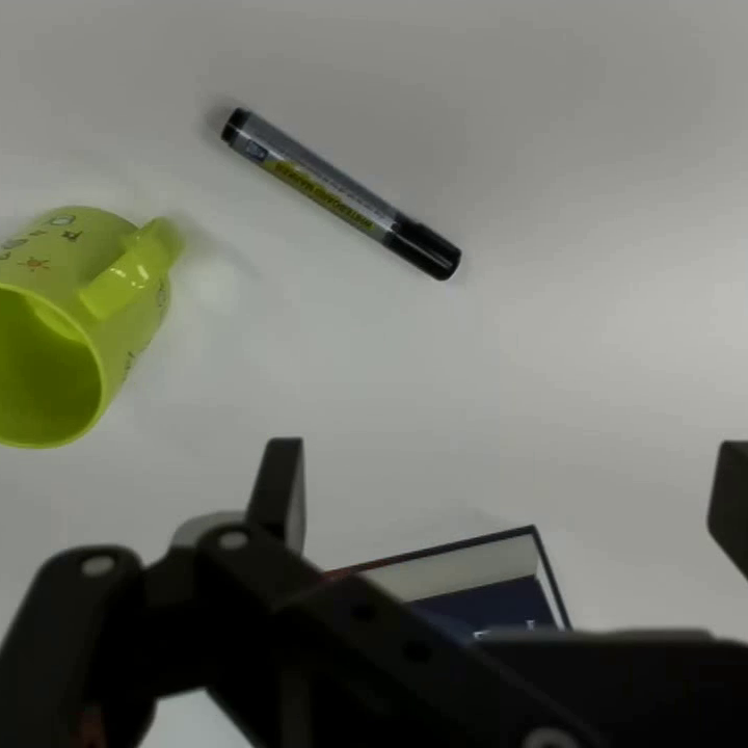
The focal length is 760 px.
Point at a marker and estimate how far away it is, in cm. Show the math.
Location: (341, 194)
Opposite edges: (226, 120), (455, 271)
Size in the image = sqrt((455 - 226)**2 + (271 - 120)**2) = 274 px
Actual size ~ 12.8 cm
Depth = focal length * actual size / size in the image = 760 * 12.8 / 274 = 35.5 cm
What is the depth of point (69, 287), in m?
0.325
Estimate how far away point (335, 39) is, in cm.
33.8
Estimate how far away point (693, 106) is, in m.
0.342
